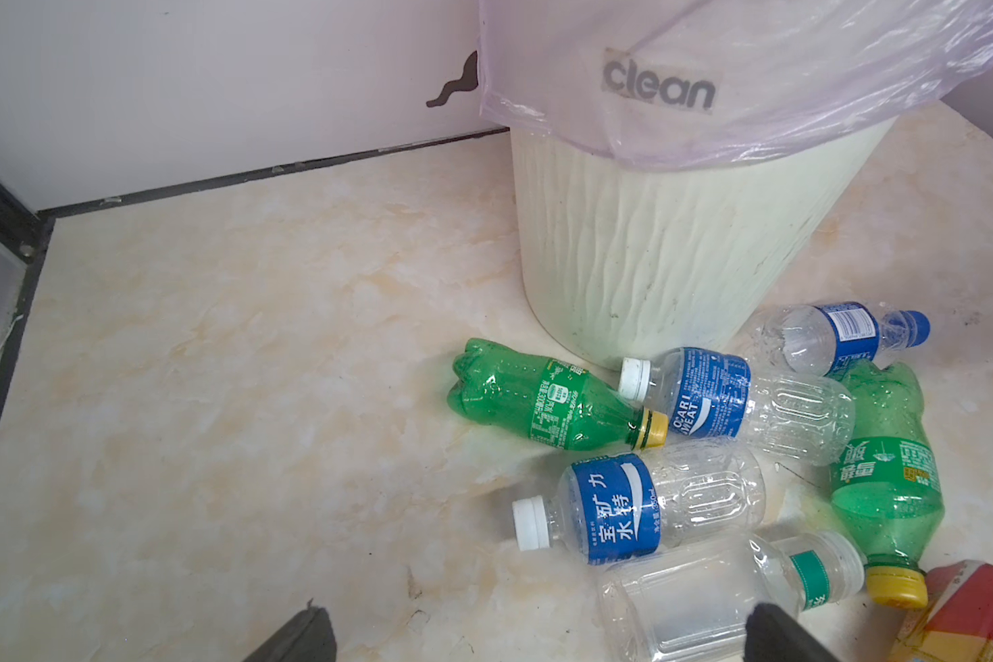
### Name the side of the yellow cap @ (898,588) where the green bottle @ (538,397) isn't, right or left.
right

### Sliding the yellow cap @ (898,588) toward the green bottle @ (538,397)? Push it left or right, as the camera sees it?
left

